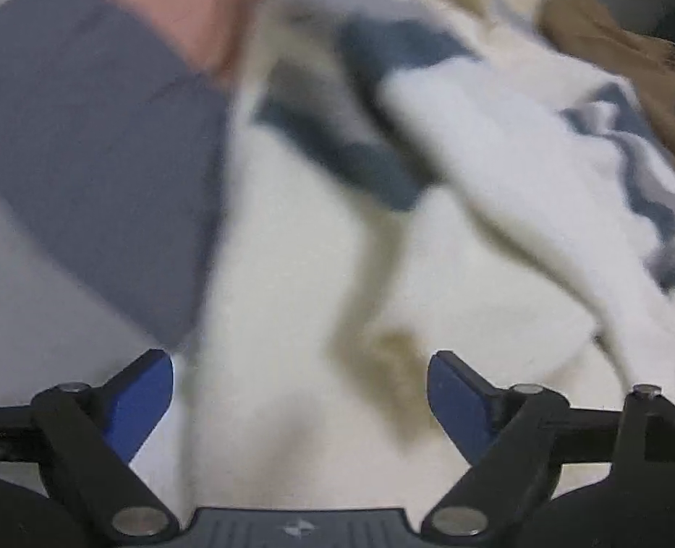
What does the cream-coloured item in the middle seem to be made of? Soft fabric
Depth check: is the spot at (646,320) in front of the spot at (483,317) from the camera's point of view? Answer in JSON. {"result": false}
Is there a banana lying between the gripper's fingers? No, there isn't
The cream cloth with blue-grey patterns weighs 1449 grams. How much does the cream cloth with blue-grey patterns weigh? 1449 grams
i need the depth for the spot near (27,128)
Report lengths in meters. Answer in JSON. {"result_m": 0.201}
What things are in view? A cream blanket or cloth with blue-grey patterns, a grey and pinkish fabric on the left, a brown fabric at the top right, and a black gripper with blue pads.
